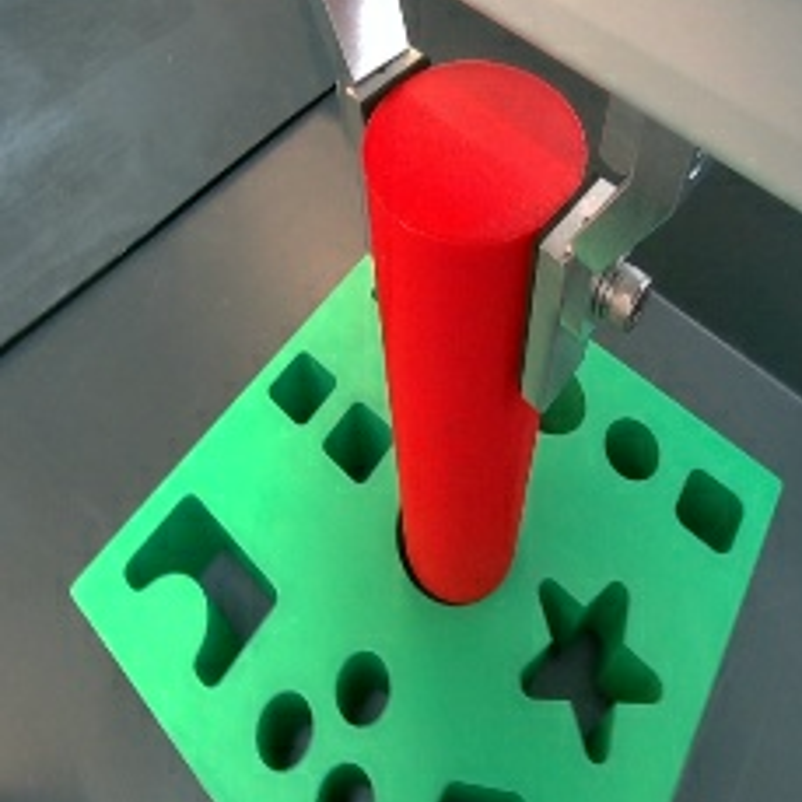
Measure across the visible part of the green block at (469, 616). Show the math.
Physical size ≈ 24.5 cm
Endpoints: (148, 498), (704, 703)
Size in the image = √((704 − 148)² + (703 − 498)²) = 593 px
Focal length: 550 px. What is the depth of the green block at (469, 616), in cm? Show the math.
Depth = focal length × physical size / size in the image = 550 × 24.5 / 593 = 22.7 cm
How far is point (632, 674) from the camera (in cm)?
22.9
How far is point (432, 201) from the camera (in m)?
0.110
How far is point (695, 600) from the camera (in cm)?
22.9
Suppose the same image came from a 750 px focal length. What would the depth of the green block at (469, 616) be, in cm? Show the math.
Depth = focal length × physical size / size in the image = 750 × 24.5 / 593 = 31.0 cm
